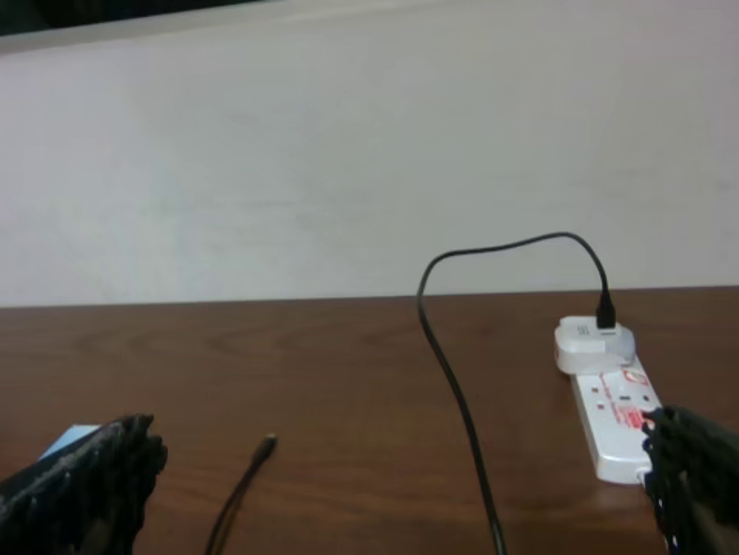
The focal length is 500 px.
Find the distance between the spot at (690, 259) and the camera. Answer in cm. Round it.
~60 cm
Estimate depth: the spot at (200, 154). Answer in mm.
~643 mm
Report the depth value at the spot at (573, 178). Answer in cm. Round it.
~58 cm
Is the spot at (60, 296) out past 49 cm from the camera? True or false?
True
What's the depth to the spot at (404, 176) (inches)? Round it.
~24 in
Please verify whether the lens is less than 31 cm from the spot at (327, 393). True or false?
False
